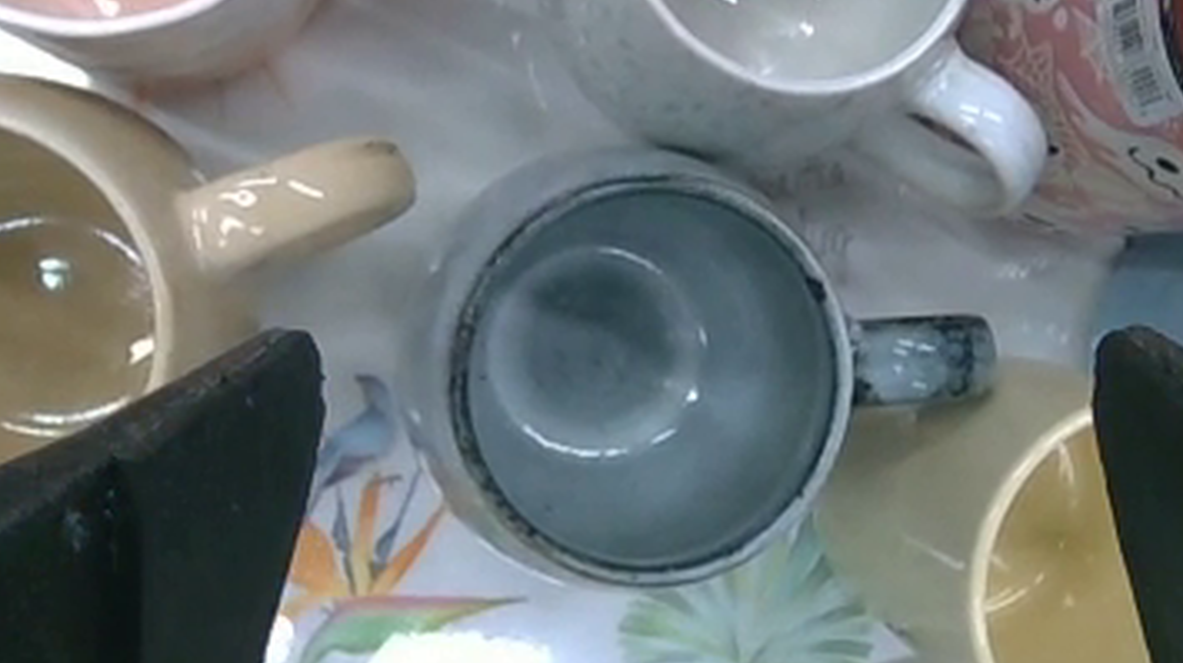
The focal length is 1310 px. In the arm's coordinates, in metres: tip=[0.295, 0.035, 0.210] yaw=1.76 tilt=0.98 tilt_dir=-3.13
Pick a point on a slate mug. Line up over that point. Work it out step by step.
Slate mug: pixel (638, 371)
Where the gripper would land: (534, 326)
Offset right in the picture ≈ 0.026 m
Offset up in the picture ≈ -0.011 m
Picture right, in the arm's axes = (cos(yaw), sin(yaw)) = (cos(1.76), sin(1.76)) = (-0.188, 0.982)
Picture up, in the arm's axes = (-sin(yaw), cos(yaw)) = (-0.982, -0.188)
Move = offset right × picture right + offset up × picture up = 0.026 × (-0.188, 0.982) + (-0.011) × (-0.982, -0.188) = (0.006, 0.028) m
Target = tip + move = (0.295, 0.035) + (0.006, 0.028) = (0.301, 0.063) m
Length of the move = √(0.006² + 0.028²) = 0.029 m
Lined up already (within 0.02 m)? 0.029 ≥ 0.02, so no
